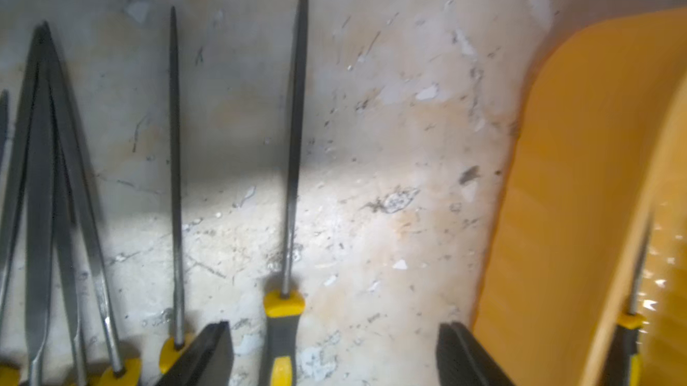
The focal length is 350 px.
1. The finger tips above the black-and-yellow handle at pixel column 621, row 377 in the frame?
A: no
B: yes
B
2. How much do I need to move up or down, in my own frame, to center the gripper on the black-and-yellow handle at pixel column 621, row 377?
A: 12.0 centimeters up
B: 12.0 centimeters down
B
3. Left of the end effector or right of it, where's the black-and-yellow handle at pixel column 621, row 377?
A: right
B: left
A
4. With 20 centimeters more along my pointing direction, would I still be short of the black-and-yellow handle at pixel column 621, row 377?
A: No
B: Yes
A
